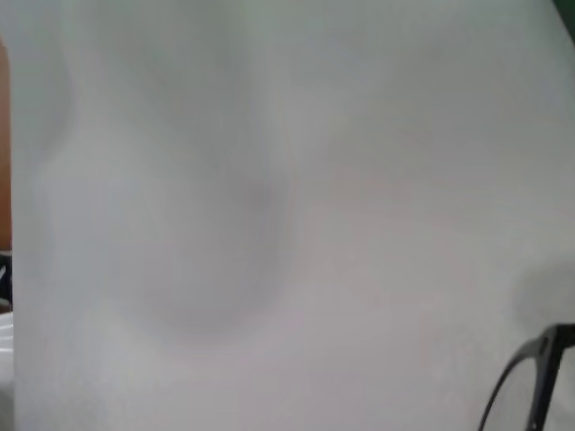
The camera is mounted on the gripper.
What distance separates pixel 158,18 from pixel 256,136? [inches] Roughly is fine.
3 inches

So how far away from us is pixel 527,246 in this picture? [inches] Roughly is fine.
Looks like 9 inches.

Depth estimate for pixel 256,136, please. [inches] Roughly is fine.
Roughly 10 inches.

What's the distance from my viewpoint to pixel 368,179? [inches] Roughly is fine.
About 10 inches.

